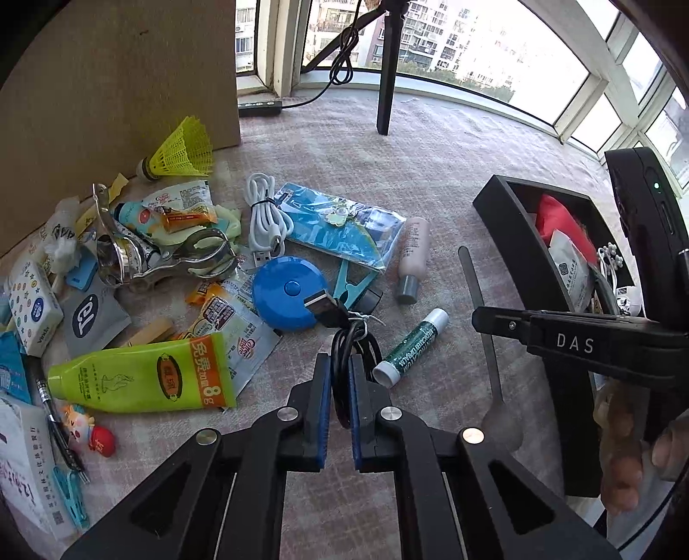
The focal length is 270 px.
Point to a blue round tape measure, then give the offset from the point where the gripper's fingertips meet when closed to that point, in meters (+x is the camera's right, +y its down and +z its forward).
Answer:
(290,292), offset (-0.030, -0.035, 0.028)

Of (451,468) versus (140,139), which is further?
(140,139)

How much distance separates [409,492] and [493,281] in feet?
0.707

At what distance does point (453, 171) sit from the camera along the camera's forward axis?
0.271 meters

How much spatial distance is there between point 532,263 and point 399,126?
9.26 inches

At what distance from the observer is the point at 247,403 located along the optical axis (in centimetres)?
14.3

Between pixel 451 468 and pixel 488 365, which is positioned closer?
pixel 451 468

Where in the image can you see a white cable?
(265,216)

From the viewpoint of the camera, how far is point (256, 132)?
242 mm

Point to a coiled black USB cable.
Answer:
(351, 340)

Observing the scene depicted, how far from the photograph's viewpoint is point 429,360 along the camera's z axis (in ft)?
0.571

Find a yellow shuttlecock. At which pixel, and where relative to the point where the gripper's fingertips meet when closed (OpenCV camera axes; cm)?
(181, 151), offset (-12.8, -14.8, 3.2)

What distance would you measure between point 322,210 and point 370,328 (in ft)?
0.314

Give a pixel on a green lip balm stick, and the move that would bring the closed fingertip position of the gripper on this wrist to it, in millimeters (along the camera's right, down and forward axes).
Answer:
(409, 345), offset (41, -4, 20)

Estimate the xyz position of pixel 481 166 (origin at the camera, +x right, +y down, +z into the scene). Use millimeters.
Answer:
(192, -172, 294)

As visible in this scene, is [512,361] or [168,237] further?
[512,361]

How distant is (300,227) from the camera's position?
0.189 metres

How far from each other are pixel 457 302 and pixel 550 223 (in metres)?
0.163

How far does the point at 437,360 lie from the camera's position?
0.175 metres

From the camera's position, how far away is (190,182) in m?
0.188

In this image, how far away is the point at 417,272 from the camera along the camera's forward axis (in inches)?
7.13

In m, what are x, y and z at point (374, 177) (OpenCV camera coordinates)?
(0.033, -0.111, 0.238)

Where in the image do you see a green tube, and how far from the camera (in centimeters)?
[142,375], 12.1 centimeters
